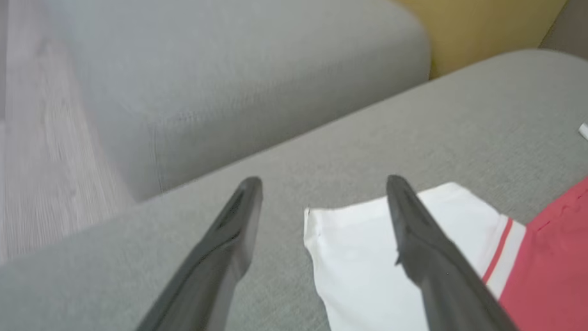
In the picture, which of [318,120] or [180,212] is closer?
[180,212]

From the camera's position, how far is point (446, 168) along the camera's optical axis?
263 millimetres

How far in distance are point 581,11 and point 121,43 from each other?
887 mm

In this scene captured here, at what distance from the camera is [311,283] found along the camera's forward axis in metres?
0.198

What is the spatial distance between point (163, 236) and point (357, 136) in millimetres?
191

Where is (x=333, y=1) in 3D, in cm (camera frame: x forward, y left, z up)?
(53.7, -6.9, 28.8)

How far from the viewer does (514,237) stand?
200 mm

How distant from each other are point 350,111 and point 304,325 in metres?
0.372

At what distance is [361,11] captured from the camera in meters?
0.529

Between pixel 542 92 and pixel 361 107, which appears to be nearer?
pixel 542 92

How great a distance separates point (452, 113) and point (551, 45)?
58.8 cm

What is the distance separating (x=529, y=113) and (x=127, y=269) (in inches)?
16.19

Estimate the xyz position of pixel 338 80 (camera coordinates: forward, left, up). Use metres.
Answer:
(0.464, -0.068, 0.127)

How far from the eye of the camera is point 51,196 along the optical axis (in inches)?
27.53

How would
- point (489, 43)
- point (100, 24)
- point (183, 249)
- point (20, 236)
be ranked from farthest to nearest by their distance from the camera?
point (20, 236) > point (489, 43) > point (100, 24) > point (183, 249)

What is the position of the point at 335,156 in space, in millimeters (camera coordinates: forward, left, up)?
(285, -39, 8)

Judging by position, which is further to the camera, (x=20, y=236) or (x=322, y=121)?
(x=20, y=236)

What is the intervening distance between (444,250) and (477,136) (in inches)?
10.62

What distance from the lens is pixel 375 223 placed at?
22.4 cm

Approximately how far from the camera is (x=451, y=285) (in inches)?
2.57

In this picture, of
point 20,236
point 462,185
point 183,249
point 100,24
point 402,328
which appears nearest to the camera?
point 402,328

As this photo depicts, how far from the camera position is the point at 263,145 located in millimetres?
427

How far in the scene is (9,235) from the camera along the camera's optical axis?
0.641 metres
